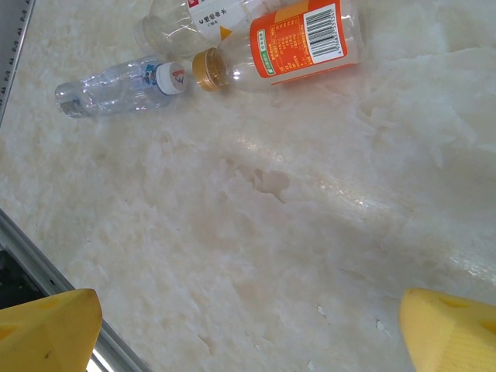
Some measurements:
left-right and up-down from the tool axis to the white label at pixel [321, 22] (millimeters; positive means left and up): -54, 86
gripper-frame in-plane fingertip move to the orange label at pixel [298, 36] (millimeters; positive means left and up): -39, 77
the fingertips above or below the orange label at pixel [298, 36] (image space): below
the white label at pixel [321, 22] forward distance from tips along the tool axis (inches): 7.3
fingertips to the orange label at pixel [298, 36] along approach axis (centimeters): 19.3
